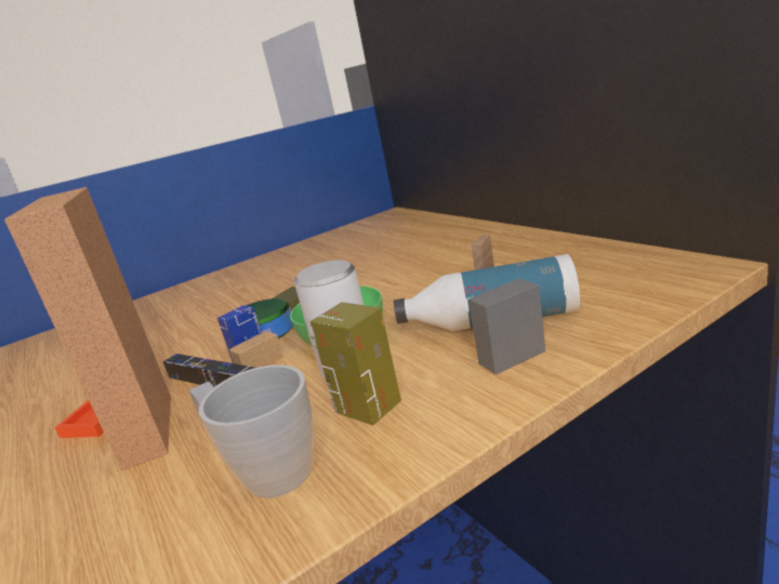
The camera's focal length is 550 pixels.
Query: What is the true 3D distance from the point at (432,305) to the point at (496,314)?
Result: 11.5 centimetres
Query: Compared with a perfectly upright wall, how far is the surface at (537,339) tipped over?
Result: 0°
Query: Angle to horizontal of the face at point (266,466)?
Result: 79°
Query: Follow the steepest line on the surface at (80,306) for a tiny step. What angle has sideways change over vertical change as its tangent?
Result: 0°
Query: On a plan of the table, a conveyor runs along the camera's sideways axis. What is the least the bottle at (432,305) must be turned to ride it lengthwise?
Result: 2°
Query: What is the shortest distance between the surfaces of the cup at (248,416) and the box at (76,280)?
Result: 9.3 centimetres
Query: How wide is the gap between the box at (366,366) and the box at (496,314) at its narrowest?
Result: 9.5 centimetres
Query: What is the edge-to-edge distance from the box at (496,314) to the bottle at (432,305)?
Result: 3.1 centimetres
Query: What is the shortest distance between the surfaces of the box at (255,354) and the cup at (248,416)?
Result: 16.3 centimetres
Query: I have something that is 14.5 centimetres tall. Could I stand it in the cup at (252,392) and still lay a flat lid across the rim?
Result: No
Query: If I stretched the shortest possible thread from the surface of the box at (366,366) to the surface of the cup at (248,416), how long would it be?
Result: 4.5 centimetres
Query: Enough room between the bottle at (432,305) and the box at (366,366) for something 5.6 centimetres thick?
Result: Yes
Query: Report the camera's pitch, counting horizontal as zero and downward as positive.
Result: 21°
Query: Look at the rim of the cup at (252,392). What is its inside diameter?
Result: 8.0 centimetres
